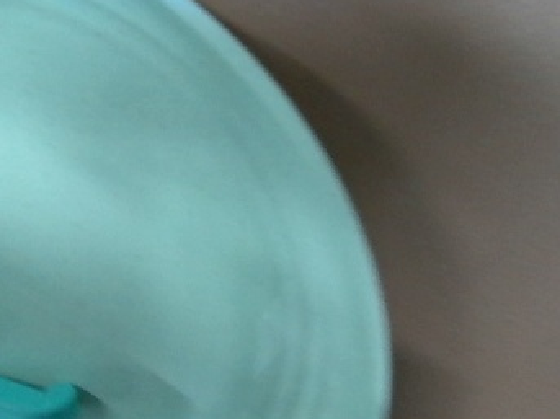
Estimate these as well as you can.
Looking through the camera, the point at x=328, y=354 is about 14cm away.
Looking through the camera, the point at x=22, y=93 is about 13cm away.
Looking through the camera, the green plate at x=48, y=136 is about 14cm away.
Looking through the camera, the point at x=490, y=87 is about 13cm away.
